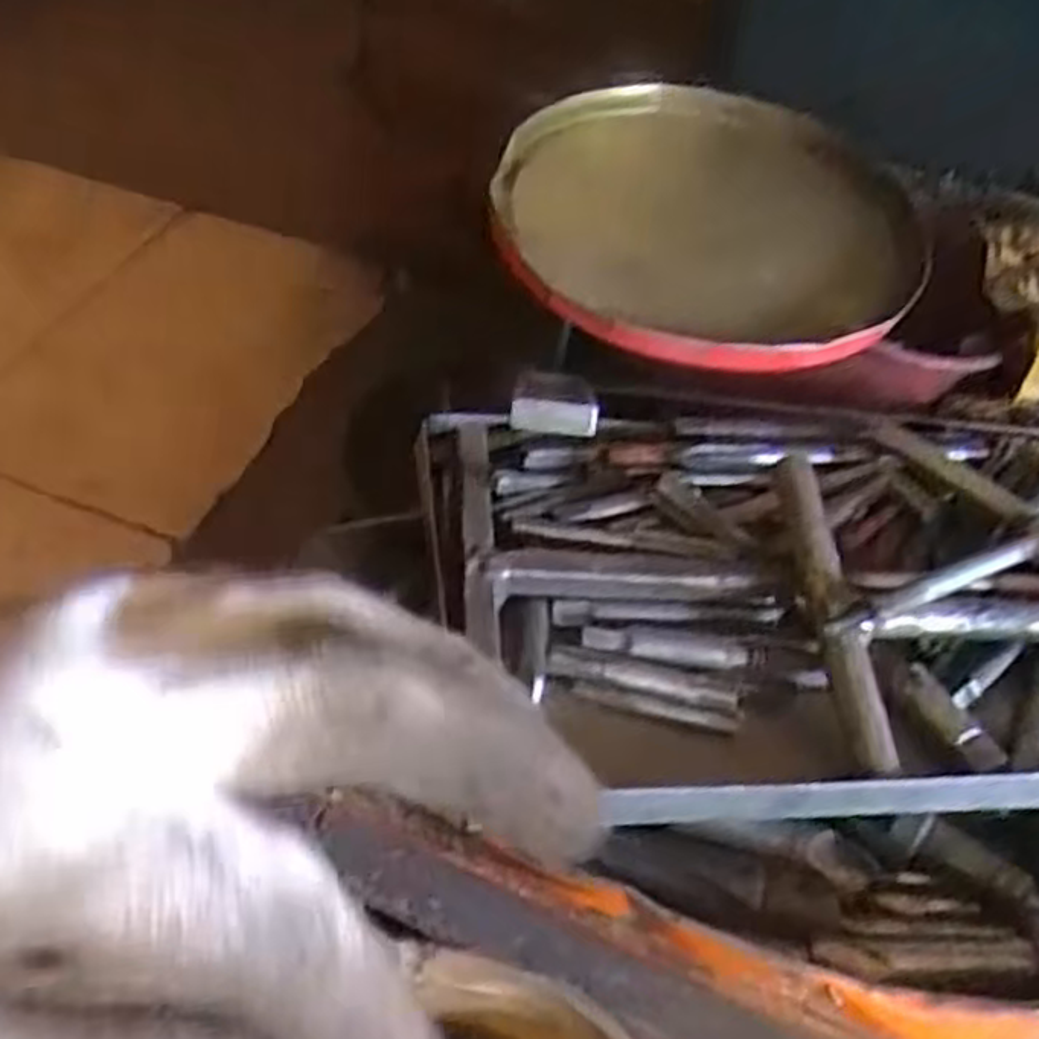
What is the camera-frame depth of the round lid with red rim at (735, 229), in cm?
47.6
